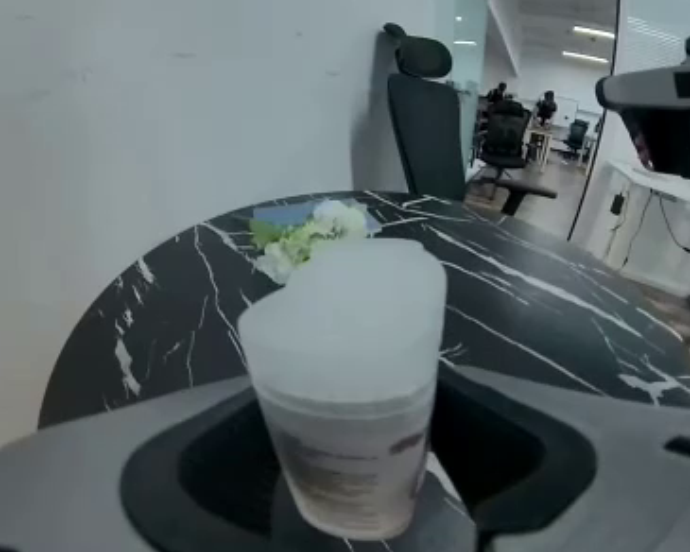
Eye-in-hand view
Which is nearer in depth, point (x=413, y=191) or point (x=543, y=299)?
A. point (x=413, y=191)
B. point (x=543, y=299)
-> B
Point (x=452, y=36) vs point (x=543, y=282): is the first one farther from the camera?
A. Yes
B. No
-> A
i need the depth for point (x=341, y=123)
A. 35.1 cm
B. 325.3 cm
C. 154.8 cm
D. 73.7 cm
-> D
What's the camera depth reading for point (x=558, y=276)?
A. 22.3 cm
B. 13.0 cm
C. 7.5 cm
D. 38.5 cm
-> D
Point (x=142, y=61) — depth?
A. 30.1 cm
B. 20.7 cm
-> A
So how far is point (x=142, y=61) from point (x=341, y=123)?
A. 54.0 cm
B. 13.9 cm
C. 34.3 cm
D. 21.9 cm
-> A
